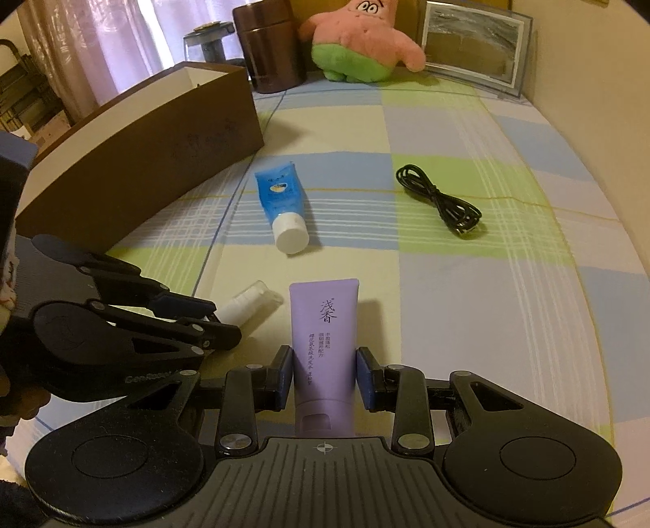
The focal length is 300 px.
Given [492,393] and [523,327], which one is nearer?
[492,393]

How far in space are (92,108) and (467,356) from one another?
7.400ft

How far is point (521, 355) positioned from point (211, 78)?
0.500 m

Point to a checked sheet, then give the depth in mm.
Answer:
(466, 325), 198 mm

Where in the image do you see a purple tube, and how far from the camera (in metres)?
[323,325], 0.148 metres

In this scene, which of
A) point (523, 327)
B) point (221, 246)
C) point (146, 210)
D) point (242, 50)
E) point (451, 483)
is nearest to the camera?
point (451, 483)

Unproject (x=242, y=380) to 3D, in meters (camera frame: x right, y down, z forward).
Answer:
(-0.024, 0.030, 0.085)

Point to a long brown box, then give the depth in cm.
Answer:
(134, 162), 26.3 cm

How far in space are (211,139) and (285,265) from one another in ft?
0.638

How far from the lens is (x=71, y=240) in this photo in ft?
0.836

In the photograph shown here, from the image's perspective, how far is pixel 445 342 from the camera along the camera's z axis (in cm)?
19.4

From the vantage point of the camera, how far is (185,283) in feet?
0.840

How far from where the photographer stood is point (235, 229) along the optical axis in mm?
284

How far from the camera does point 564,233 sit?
0.228 metres

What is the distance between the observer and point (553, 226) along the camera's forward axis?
235mm

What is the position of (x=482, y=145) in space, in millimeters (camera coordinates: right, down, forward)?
(199, -171, 317)

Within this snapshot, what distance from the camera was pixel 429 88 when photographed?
1.398 ft

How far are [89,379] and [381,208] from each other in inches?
10.14

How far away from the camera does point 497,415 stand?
0.200 feet

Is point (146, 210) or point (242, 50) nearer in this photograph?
point (146, 210)
